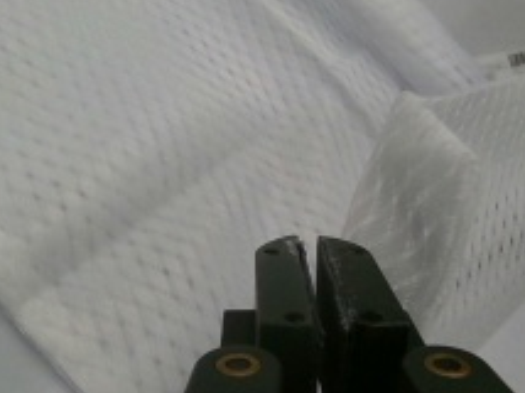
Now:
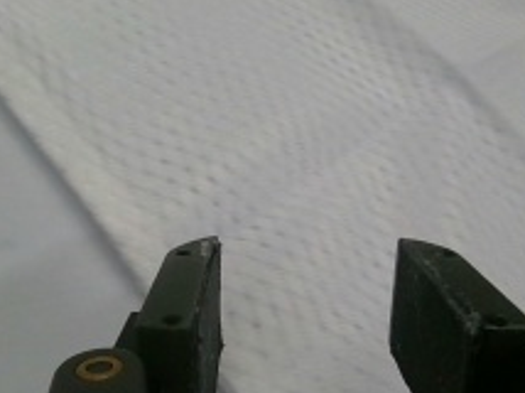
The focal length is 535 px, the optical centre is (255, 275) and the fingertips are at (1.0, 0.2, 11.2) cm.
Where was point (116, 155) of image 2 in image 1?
out of view
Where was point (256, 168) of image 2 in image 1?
[130, 178]
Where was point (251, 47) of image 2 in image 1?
[123, 45]
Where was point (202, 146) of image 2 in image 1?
[70, 156]
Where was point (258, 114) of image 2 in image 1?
[132, 119]
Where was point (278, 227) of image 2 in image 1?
[154, 242]
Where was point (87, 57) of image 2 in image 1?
out of view
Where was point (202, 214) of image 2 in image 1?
[72, 233]
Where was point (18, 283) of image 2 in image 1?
out of view
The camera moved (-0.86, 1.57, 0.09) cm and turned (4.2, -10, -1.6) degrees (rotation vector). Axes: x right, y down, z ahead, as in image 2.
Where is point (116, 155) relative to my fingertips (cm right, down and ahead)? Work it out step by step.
Match in image 1: out of view, so can't triangulate
Depth by eye ≈ 15.4 cm
Right of the camera = (x − centre x) × depth ÷ focal length = (116 − 255) × 15.4 ÷ 535 = -4.0 cm
Down from the camera = (y − centre y) × depth ÷ focal length = (155 − 275) × 15.4 ÷ 535 = -3.5 cm
Offset = (right, down, depth) − fingertips = (-4.0, -3.5, 15.4) − (1.0, 0.2, 11.2) = (-5.0, -3.7, 4.2) cm
Between the fingers? no
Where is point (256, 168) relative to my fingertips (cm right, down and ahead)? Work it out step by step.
Match in image 1: (130, 178)
Lens distortion: small
Corrected for the turn = (130, 178) rotated by (-4.2, 10, 1.6) degrees = (228, 218)
Disparity in y = 218 − 168 = 50 px
Pixels from centre = 218 − 275 = -57 px
Depth = (focal length × move down − pixels from centre × move ahead) ÷ disparity = (535 × 1.57 − (-57) × 0.09) ÷ 50 = (839.95 − (-5.13)) ÷ 50 = 845.08 ÷ 50 = 16.9 cm
Right of the camera = (x − centre x) × depth ÷ focal length = (256 − 255) × 16.9 ÷ 535 = 0.0 cm
Down from the camera = (y − centre y) × depth ÷ focal length = (168 − 275) × 16.9 ÷ 535 = -3.4 cm
Offset = (right, down, depth) − fingertips = (0.0, -3.4, 16.9) − (1.0, 0.2, 11.2) = (-1.0, -3.6, 5.7) cm
Between the fingers? no
